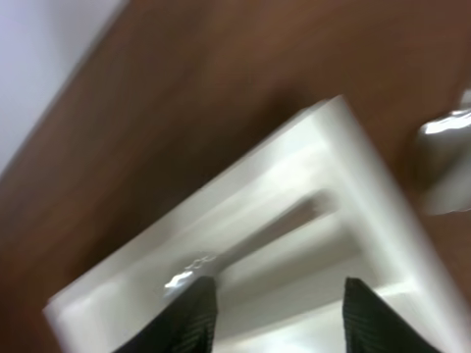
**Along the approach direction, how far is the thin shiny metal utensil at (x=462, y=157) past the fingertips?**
Approximately 4.7 in.

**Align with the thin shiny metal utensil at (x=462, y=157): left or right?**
Right, I think.

